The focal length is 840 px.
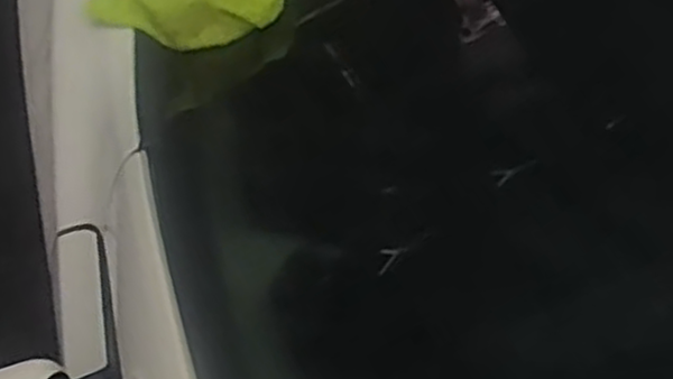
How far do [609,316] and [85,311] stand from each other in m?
1.322

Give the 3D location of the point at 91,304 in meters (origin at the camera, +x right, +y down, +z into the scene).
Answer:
(-0.259, 0.121, 0.884)

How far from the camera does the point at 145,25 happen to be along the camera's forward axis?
882mm

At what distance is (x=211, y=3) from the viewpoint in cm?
84.5

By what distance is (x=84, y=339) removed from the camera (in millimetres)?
909

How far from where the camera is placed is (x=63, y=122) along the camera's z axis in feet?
2.986

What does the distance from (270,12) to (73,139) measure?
259mm

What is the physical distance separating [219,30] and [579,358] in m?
1.310

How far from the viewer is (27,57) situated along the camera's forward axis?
103.7 centimetres

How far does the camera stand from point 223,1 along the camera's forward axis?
0.837 meters

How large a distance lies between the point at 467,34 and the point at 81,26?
1.794m

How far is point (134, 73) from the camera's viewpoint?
913mm

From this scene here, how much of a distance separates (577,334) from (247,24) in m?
1.285

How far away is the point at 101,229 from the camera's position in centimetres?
82.8

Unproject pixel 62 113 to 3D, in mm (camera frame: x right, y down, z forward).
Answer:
(-296, -82, 908)

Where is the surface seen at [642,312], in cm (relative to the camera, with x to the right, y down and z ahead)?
(67.5, 27.2, 185.9)

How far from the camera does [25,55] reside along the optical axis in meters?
1.038
